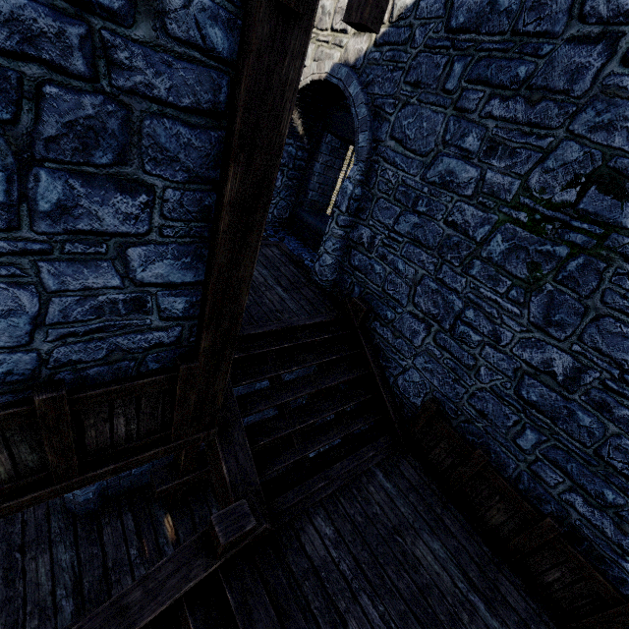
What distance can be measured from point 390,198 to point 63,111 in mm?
4676

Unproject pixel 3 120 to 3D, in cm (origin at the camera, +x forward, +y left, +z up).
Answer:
(135, 134, 83)

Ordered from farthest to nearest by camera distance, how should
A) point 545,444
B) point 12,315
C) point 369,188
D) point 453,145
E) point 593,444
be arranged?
1. point 369,188
2. point 453,145
3. point 545,444
4. point 593,444
5. point 12,315

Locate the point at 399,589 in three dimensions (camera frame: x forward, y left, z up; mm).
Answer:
(3703, -1001, -3234)

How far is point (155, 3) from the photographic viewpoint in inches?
55.1

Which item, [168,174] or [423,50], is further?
[423,50]

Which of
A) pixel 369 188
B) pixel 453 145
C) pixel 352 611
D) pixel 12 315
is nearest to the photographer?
pixel 12 315

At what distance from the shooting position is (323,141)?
25.1ft

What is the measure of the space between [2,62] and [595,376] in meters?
5.25

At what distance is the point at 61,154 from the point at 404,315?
189 inches

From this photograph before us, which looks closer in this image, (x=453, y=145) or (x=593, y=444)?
(x=593, y=444)

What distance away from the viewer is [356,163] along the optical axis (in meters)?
5.64

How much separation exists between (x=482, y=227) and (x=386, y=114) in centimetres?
254

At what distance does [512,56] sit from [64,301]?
17.3ft

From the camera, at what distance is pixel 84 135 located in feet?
5.01

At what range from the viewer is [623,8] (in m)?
3.05

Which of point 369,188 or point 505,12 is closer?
point 505,12

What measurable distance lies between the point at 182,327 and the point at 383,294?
12.7 feet

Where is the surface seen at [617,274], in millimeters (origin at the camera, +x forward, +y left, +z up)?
(3297, -3178, 417)

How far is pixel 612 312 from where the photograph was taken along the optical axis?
11.0 ft

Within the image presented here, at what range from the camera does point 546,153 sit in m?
3.63

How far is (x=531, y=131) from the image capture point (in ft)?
12.2

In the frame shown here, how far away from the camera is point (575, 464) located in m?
3.77
